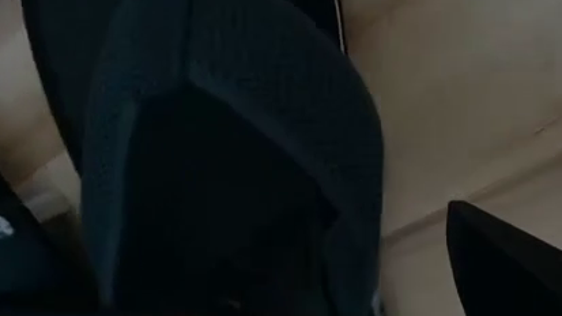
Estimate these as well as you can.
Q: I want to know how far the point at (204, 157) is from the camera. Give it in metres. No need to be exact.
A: Roughly 0.11 m
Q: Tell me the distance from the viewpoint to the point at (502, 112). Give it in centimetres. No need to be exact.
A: Roughly 13 cm
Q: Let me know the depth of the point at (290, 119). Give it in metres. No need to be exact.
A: Roughly 0.09 m
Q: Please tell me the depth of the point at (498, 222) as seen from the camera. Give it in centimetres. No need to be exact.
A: Roughly 9 cm
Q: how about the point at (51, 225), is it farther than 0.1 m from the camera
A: Yes
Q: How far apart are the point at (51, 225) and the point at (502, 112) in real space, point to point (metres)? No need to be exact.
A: Roughly 0.18 m
